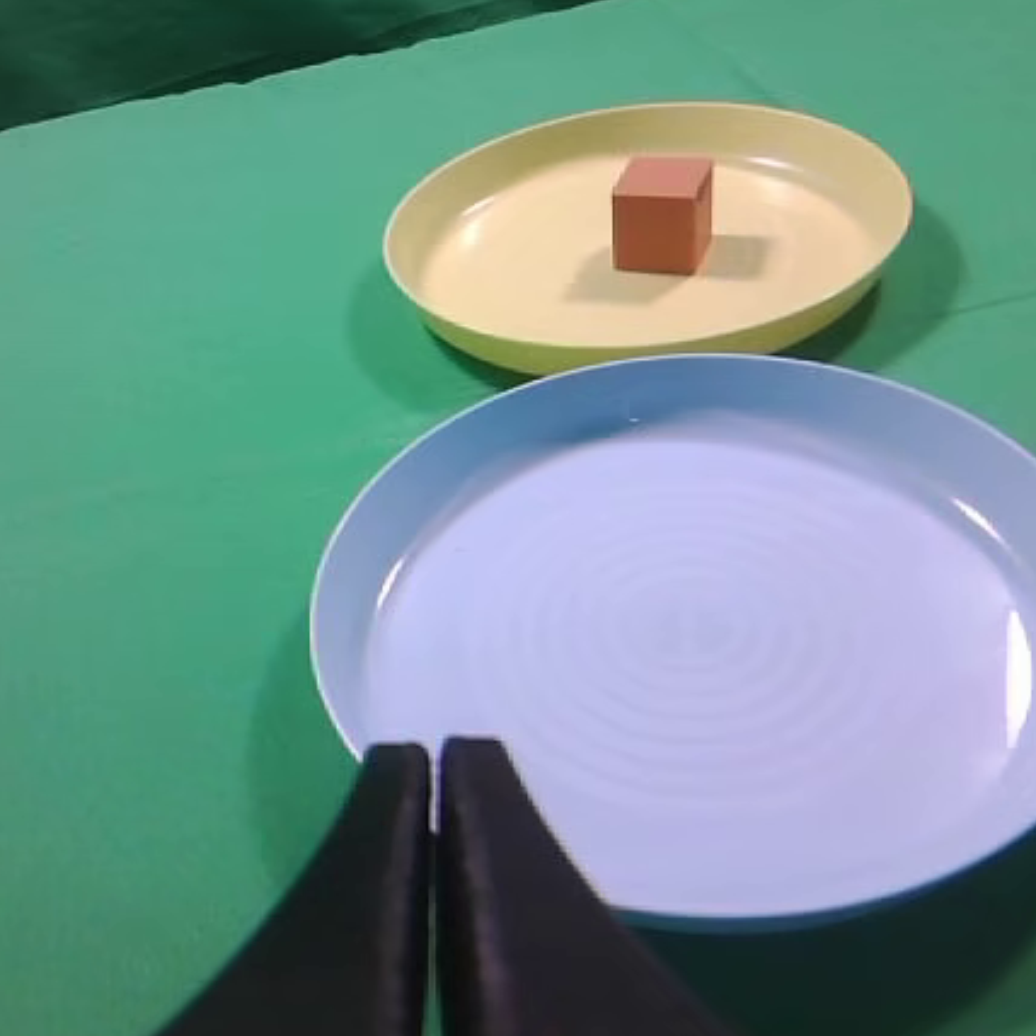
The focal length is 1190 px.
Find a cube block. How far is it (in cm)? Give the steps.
Location: (662, 216)
Edge pixels: (662, 156), (662, 274)
Apparent span = 274 − 156 = 118 px
True span ≈ 4.6 cm
Depth = focal length × true span / apparent span = 1190 × 4.6 / 118 = 46.4 cm
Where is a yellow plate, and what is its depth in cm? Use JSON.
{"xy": [492, 313], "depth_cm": 46.0}
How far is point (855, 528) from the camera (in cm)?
33.6
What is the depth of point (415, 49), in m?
0.698
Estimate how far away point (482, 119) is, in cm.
60.7
